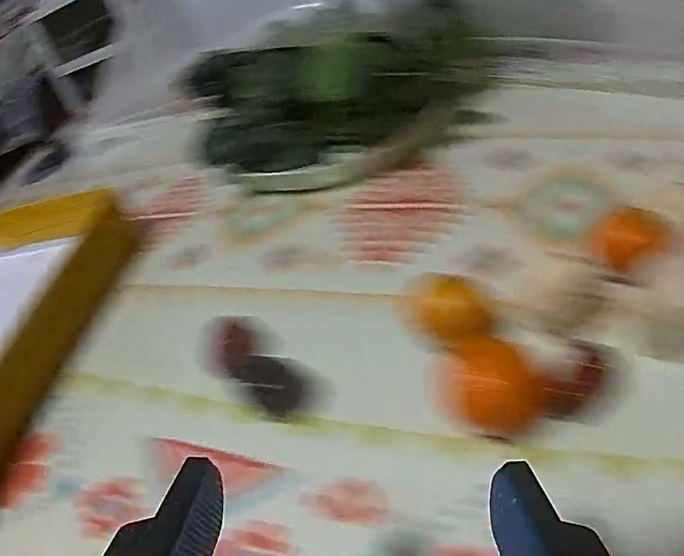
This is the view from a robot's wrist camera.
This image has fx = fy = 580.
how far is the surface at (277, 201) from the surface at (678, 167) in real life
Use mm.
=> Looks like 250 mm.
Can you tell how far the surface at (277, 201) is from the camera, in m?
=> Depth: 0.375 m.
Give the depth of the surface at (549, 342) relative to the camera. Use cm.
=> 22.6 cm from the camera.
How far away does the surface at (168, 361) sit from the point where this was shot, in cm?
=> Looks like 29.2 cm.
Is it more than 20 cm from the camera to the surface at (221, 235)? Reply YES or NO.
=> YES.
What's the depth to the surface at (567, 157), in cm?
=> Around 31.7 cm.
